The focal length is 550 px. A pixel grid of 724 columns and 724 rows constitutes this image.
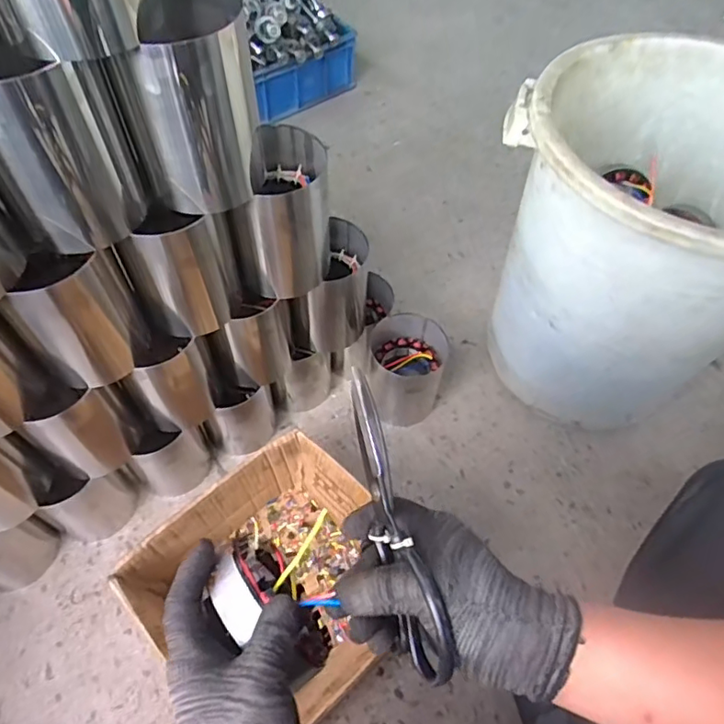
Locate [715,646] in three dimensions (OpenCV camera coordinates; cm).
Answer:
(20.2, 16.2, 31.5)

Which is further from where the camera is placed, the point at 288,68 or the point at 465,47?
the point at 465,47

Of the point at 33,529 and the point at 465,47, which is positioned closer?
the point at 33,529

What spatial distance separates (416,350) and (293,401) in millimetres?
231

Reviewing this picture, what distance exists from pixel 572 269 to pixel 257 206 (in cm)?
38.7

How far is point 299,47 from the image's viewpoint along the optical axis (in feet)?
4.384

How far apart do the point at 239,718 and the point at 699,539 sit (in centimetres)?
36.7

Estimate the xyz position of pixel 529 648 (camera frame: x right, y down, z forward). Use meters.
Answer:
(0.099, 0.170, 0.327)

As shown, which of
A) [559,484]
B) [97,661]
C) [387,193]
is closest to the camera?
[97,661]

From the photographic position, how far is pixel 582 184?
1.898 ft

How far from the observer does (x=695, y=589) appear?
451 mm

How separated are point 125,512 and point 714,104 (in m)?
1.062

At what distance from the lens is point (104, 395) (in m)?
0.678

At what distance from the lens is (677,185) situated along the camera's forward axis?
2.914 feet

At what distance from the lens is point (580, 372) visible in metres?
0.818

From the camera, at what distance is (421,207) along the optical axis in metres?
1.259

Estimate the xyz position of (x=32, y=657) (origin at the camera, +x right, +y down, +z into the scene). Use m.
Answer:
(-0.446, 0.400, 0.746)

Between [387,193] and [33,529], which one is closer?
[33,529]

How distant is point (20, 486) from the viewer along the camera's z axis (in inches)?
26.80

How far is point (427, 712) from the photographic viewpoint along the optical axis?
728 millimetres

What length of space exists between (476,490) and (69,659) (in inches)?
24.97

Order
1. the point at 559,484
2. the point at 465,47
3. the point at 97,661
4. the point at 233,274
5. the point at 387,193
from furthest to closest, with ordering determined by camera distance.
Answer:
the point at 465,47
the point at 387,193
the point at 559,484
the point at 97,661
the point at 233,274

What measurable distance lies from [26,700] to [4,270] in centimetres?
58.5
